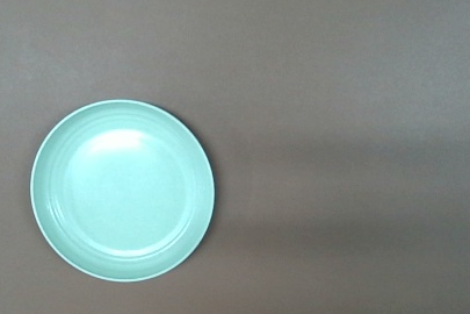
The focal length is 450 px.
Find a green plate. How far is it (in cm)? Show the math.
Position in the image: (121, 188)
Endpoints: (30, 191), (215, 191)
Size in pixels = 215 - 30 = 185 px
Actual size ≈ 20.1 cm
Depth = focal length · actual size / size in pixels = 450 · 20.1 / 185 = 48.9 cm
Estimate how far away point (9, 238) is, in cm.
52.8
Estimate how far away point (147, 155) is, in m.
0.50
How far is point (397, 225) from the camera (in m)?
0.51
